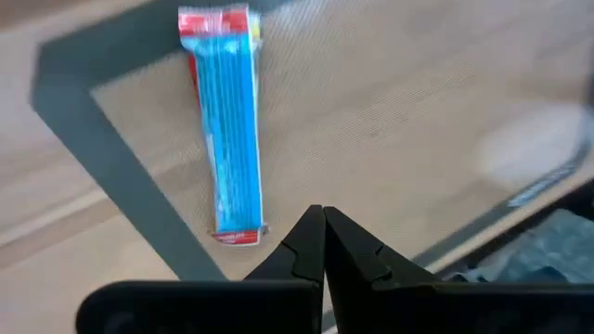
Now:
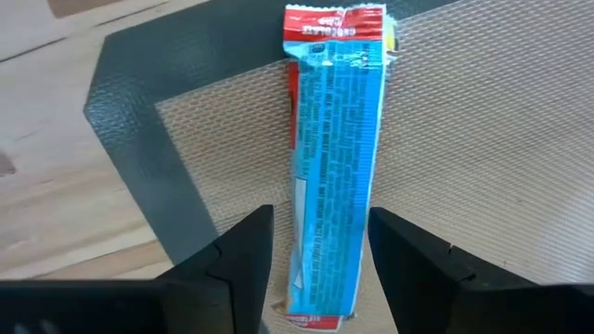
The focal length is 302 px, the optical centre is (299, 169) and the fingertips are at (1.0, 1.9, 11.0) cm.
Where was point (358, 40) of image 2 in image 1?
[232, 33]
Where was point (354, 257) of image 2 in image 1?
[254, 180]
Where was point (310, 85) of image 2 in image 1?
[204, 69]
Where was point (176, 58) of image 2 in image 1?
[101, 55]
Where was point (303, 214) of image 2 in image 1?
[214, 158]
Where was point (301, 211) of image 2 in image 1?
[212, 156]
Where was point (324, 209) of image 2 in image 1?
[229, 151]
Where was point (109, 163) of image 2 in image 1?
[60, 143]
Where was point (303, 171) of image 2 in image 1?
[209, 127]
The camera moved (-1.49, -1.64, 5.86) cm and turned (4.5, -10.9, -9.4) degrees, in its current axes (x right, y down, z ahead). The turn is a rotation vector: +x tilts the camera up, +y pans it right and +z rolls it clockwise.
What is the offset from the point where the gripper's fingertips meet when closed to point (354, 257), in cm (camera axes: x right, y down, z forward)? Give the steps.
Match in image 1: (254, 180)
Lens distortion: small
Corrected for the turn = (254, 180) rotated by (-4.5, 10.9, 9.4) degrees = (308, 201)
Parallax in y = 201 − 257 = -56 px
Pixels from centre = 201 − 169 = 32 px
Depth = (focal length × move down − pixels from centre × move ahead) ÷ parallax = (302 × (-1.64) − 32 × 5.86) ÷ (-56) = (-495.28 − 187.52) ÷ (-56) = -682.8 ÷ (-56) = 12.2 cm
Right of the camera = (x − centre x) × depth ÷ focal length = (354 − 299) × 12.2 ÷ 302 = 2.2 cm
Down from the camera = (y − centre y) × depth ÷ focal length = (257 − 169) × 12.2 ÷ 302 = 3.6 cm
From the fingertips = (right, down, depth) − fingertips = (2.2, 3.6, 12.2) − (1.0, 1.9, 11.0) = (1.2, 1.7, 1.2) cm
Between the fingers? no
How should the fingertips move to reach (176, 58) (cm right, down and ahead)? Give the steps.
Match in image 1: (101, 55)
Lens distortion: small, but there's too little parallax to triangulate reliably
Estimated depth ≈ 11.3 cm
Right of the camera = (x − centre x) × depth ÷ focal length = (176 − 299) × 11.3 ÷ 302 = -4.6 cm
Down from the camera = (y − centre y) × depth ÷ focal length = (58 − 169) × 11.3 ÷ 302 = -4.2 cm
From the fingertips = (right, down, depth) − fingertips = (-4.6, -4.2, 11.3) − (1.0, 1.9, 11.0) = (-5.6, -6.1, 0.3) cm
Between the fingers? no
